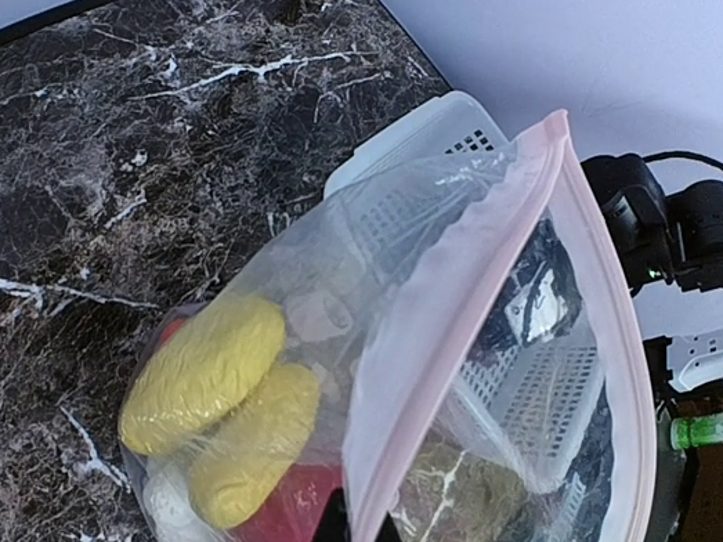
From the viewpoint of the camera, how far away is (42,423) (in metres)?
0.264

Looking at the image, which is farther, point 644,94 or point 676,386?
point 644,94

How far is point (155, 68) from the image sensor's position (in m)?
0.388

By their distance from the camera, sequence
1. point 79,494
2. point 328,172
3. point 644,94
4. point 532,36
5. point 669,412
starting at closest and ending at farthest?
point 79,494
point 328,172
point 644,94
point 532,36
point 669,412

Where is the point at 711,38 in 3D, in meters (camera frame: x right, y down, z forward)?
(0.457, -0.294, 0.446)

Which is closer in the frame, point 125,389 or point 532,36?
point 125,389

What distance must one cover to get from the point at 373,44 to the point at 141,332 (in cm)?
46.5

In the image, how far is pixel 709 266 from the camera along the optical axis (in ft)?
0.975

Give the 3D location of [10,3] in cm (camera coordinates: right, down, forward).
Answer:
(-31.8, -24.1, 29.8)

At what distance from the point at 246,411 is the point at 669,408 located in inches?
35.77

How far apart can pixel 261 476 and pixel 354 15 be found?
1.886 ft

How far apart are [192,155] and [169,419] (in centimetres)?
24.7

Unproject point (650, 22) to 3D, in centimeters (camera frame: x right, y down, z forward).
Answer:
(38.5, -32.1, 48.6)

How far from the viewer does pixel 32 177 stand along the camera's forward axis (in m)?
0.300

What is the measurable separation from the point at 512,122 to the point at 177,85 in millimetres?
511

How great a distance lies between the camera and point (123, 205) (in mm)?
342

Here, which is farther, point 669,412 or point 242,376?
point 669,412

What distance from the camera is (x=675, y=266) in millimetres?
320

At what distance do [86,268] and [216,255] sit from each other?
0.355ft

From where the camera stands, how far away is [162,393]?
229 mm

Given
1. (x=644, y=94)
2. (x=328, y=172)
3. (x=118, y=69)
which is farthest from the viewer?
(x=644, y=94)

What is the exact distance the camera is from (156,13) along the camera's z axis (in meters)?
0.402

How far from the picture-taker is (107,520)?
0.884ft
